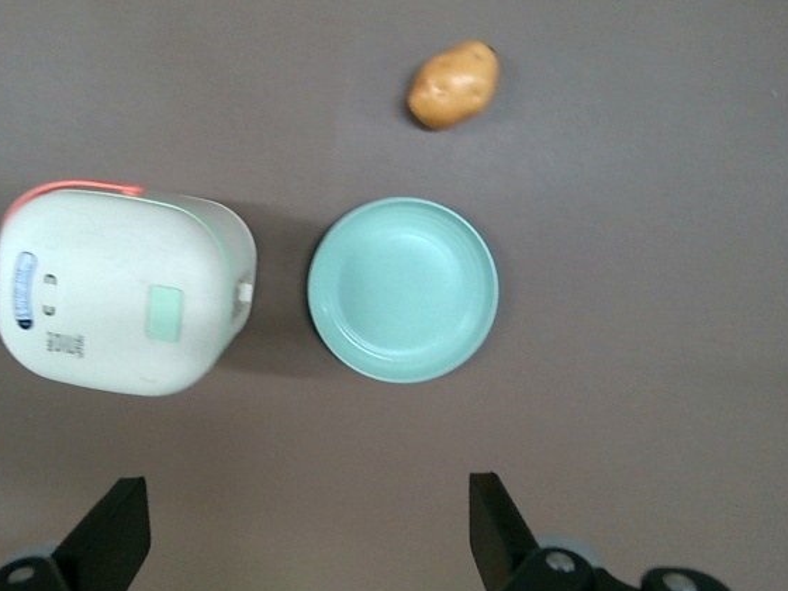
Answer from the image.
Across, is the pale green plate at [403, 284] bigger than 45 cm? True or false?
false
Any idea how wide the small pale green button at [165, 301] is? Reply in plain English.
It measures about 2.7 cm.
Between the small pale green button at [165, 301] and the pale green plate at [403, 284], which is nearer the lens? Reply in plain English.
Looks like the small pale green button.
How long is the small pale green button at [165, 301] physically? Reply in plain English.
It comes to about 4.2 cm.
